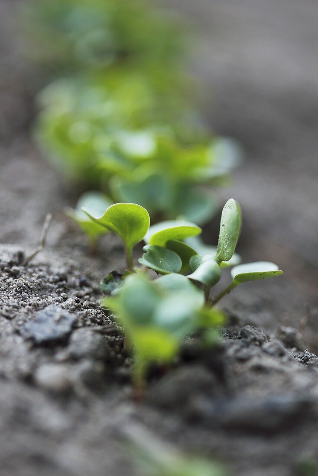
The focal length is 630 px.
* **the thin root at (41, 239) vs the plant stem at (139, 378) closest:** the plant stem
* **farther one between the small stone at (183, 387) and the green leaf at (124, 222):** the green leaf
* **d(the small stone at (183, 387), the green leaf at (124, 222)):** 5 cm
